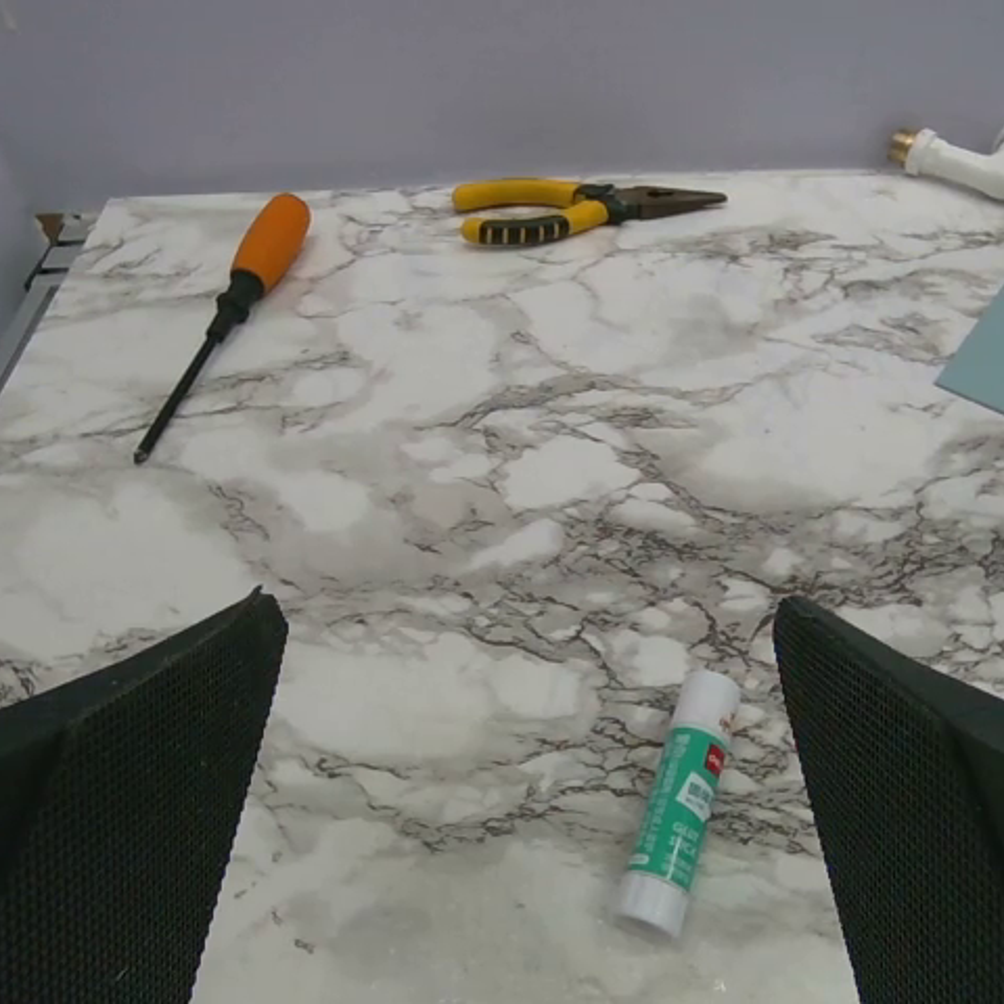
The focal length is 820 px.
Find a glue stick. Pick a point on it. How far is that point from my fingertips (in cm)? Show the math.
Where the fingertips would meet: at (526, 616), depth ≈ 14.9 cm
Glue stick: at (655, 883), depth ≈ 23.1 cm
Forward = object depth - fingertip depth = 23.1 - 14.9 = 8.2 cm
Right of the fingertips ≈ 3.3 cm
Down from the fingertips ≈ 8.6 cm
Distance = sqrt(forward^2 + right^2 + down^2) = sqrt(8.2^2 + 3.3^2 + 8.6^2) = 12.3 cm
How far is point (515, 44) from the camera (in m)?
0.47
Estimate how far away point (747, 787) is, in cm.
26.6
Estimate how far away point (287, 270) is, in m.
0.45
